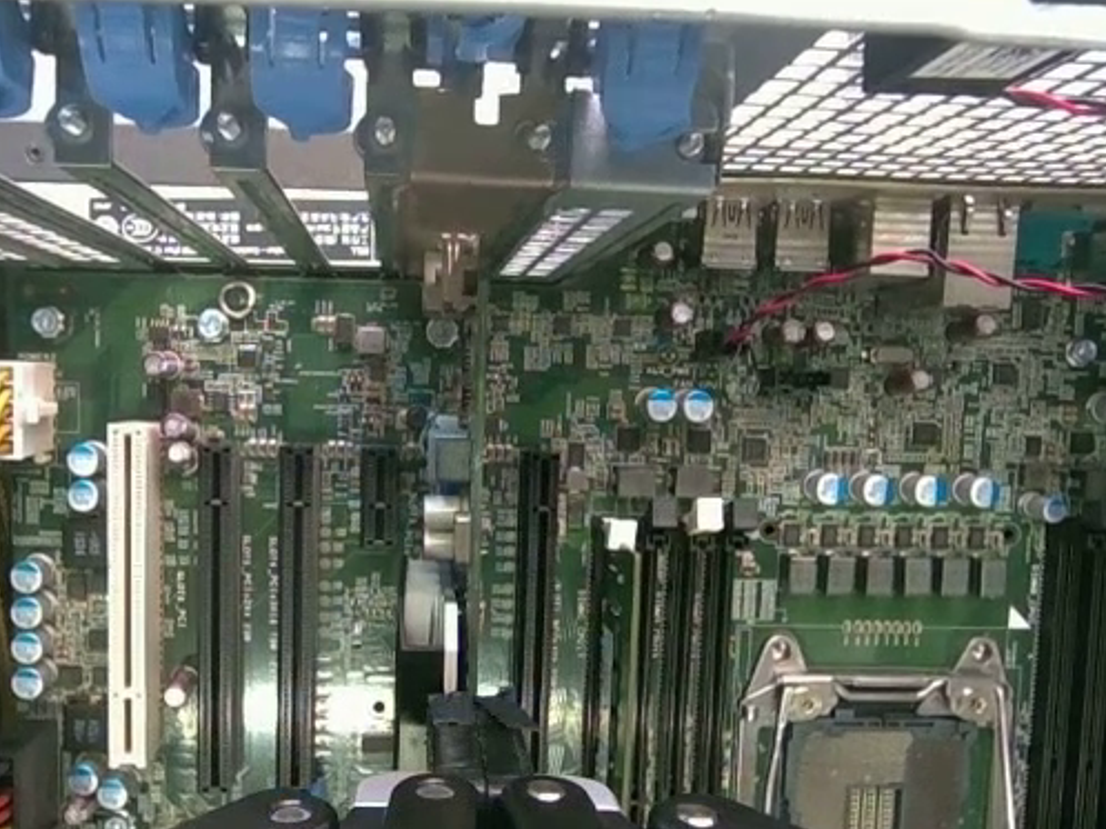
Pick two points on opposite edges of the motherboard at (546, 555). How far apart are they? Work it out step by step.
Actual span ≈ 27.3 cm
Opposite edges: (14, 533), (1042, 577)
Span in the image = √((1042 − 14)² + (577 − 533)²) = 1029 px
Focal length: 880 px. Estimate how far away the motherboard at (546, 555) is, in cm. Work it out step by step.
Depth = focal length × actual span ÷ span in the image = 880 × 27.3 ÷ 1029 = 23.3 cm
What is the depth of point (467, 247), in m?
0.17
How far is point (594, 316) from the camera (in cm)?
22.6
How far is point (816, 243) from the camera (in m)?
0.21
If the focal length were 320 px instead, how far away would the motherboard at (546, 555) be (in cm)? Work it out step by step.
Depth = focal length × actual span ÷ span in the image = 320 × 27.3 ÷ 1029 = 8.5 cm
